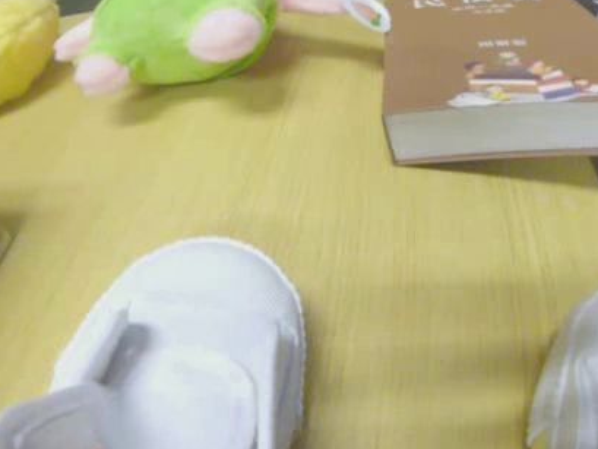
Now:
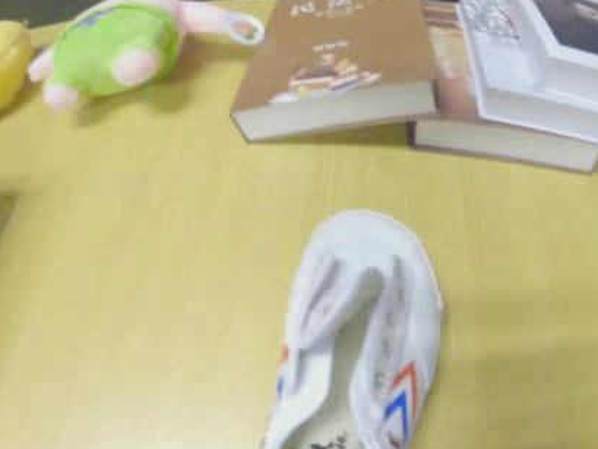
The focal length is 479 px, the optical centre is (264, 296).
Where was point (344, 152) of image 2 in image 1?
[527, 190]
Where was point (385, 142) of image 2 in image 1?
[573, 181]
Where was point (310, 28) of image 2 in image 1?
[454, 23]
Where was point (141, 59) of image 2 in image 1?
[238, 22]
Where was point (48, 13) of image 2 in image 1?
[77, 6]
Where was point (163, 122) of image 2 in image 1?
[249, 125]
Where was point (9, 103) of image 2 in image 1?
[23, 90]
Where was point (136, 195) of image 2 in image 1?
[223, 228]
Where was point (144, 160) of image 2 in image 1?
[229, 175]
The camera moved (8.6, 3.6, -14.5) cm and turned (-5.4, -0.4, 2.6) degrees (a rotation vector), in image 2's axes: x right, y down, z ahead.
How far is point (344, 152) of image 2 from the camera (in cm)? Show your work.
In image 1: (527, 190)
Lens distortion: too large to triangulate
Depth by eye ~ 37.8 cm
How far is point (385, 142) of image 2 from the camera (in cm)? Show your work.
In image 1: (573, 181)
Lens distortion: too large to triangulate
Depth by eye ~ 37.8 cm
